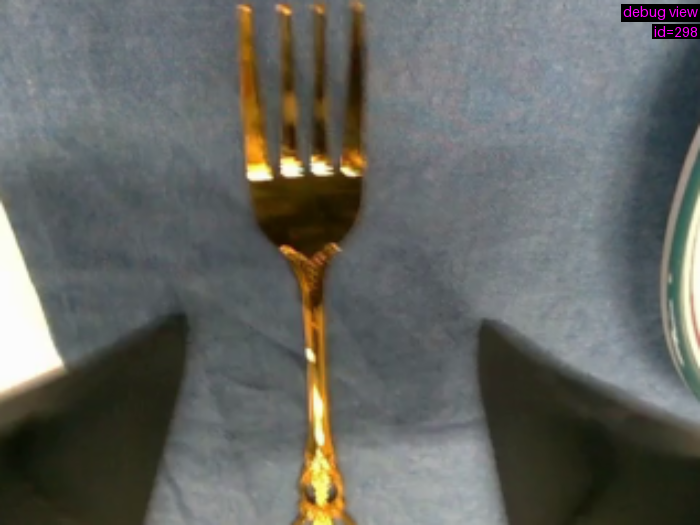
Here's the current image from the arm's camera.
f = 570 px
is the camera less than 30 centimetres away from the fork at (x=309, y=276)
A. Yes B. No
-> A.
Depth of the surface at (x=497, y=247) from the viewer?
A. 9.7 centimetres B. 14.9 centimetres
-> B.
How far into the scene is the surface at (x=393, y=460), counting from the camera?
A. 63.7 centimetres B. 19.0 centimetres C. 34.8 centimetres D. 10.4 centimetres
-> B.
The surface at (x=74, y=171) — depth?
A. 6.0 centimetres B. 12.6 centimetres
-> B.
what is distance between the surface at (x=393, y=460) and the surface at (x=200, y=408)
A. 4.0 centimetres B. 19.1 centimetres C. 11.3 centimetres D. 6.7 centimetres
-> D.
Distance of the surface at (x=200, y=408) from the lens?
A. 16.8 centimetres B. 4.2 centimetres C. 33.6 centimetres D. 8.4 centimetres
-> A.
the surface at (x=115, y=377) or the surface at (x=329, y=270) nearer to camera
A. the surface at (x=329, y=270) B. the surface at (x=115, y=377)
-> B.
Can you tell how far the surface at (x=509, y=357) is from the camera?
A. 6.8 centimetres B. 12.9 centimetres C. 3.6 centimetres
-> B.
